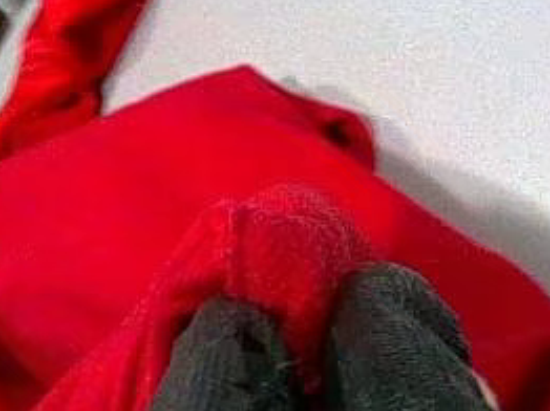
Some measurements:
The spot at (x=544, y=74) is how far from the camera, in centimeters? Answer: 20.5 cm
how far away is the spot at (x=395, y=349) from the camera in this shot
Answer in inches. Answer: 2.9 in
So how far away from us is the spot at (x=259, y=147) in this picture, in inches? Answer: 9.9 in
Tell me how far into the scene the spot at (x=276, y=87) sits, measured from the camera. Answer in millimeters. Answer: 285 mm
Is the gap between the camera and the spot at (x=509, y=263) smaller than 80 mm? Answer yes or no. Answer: no
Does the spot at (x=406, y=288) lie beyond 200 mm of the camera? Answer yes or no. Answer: no
